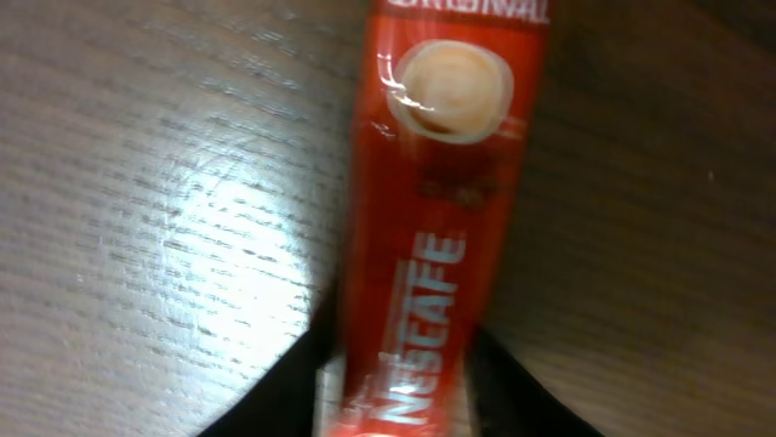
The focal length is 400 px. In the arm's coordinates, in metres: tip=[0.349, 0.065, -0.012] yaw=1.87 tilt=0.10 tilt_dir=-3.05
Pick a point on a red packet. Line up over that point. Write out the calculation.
Red packet: pixel (451, 72)
Where the gripper would land: (383, 361)
Offset right in the image ≈ 0.010 m
Offset up in the image ≈ 0.065 m
Image right, in the arm's axes = (cos(yaw), sin(yaw)) = (cos(1.87), sin(1.87)) = (-0.295, 0.956)
Image up, in the arm's axes = (-sin(yaw), cos(yaw)) = (-0.956, -0.295)
Move = offset right * image right + offset up * image up = 0.010 * (-0.295, 0.956) + 0.065 * (-0.956, -0.295) = (-0.065, -0.010) m
Target = tip + move = (0.349, 0.065) + (-0.065, -0.010) = (0.284, 0.055) m
Distance to move = sqrt((-0.065)^2 + (-0.010)^2) = 0.066 m
Lined up to begin with (within 0.02 m)? 0.066 >= 0.02, so no
